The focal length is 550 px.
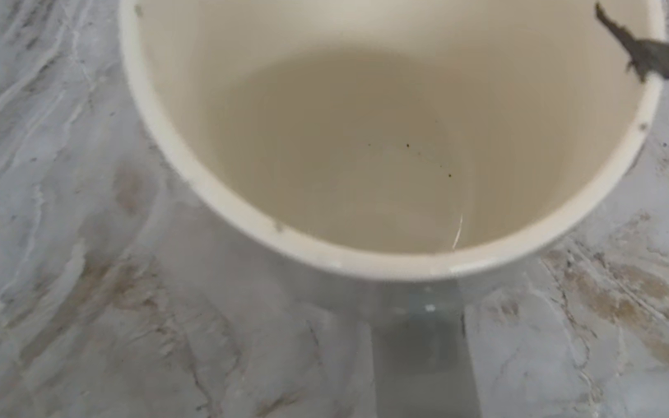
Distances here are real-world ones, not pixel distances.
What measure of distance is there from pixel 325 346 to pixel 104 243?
0.238ft

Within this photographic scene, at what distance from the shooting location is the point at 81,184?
18.8 centimetres

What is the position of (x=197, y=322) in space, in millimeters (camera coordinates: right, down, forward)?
(-37, 30, 173)

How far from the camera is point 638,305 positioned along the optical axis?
0.163 metres

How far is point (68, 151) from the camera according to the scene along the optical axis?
0.192 m

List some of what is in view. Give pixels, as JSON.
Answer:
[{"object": "handle", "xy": [429, 412]}]

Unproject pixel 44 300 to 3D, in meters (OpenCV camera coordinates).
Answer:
(-0.080, 0.024, 0.178)

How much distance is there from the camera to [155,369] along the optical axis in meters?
0.170

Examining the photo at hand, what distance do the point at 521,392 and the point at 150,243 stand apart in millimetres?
118

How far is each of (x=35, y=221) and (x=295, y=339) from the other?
3.37 inches

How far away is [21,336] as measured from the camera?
0.175m

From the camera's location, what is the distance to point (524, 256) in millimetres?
67

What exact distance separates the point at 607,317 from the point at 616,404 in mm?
24

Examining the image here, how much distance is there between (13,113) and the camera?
0.197 meters

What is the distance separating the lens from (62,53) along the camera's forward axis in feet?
0.667
